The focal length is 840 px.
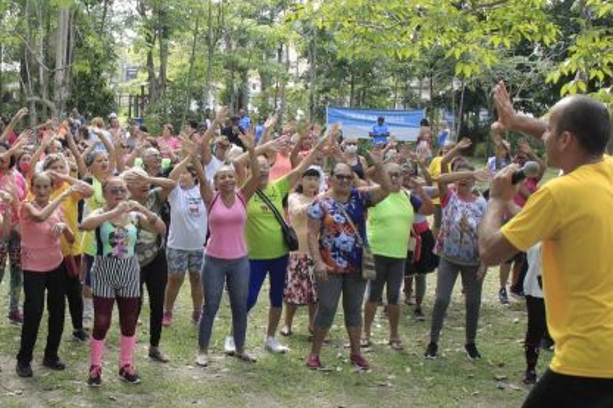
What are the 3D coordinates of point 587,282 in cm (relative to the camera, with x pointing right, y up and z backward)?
(110, -32, -347)

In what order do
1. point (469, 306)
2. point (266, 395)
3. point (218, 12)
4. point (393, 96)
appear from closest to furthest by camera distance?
point (266, 395) → point (469, 306) → point (218, 12) → point (393, 96)

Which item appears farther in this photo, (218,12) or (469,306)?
(218,12)

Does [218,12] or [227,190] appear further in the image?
[218,12]

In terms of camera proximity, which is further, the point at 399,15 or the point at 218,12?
the point at 218,12

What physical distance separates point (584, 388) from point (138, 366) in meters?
5.06

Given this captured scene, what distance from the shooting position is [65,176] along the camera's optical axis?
782 cm

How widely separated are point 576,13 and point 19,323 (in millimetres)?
23784

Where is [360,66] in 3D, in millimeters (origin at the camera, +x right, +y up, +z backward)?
(1940, 5038, -31760)

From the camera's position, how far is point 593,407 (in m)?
3.48

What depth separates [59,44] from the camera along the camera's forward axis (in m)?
19.3

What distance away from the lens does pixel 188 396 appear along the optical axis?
22.6ft

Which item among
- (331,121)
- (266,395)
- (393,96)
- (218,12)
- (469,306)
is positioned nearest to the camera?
(266,395)

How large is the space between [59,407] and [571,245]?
4.44 meters

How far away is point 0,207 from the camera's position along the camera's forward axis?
758 cm

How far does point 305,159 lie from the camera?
8540 mm

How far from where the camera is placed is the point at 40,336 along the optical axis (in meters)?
8.42

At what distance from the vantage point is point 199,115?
1236 inches

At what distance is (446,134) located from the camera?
1039 inches

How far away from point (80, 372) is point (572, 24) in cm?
2675

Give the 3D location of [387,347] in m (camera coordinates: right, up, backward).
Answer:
(0.84, -1.51, -8.95)

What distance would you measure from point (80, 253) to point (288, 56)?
36.5m

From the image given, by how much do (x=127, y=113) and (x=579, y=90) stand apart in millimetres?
37244
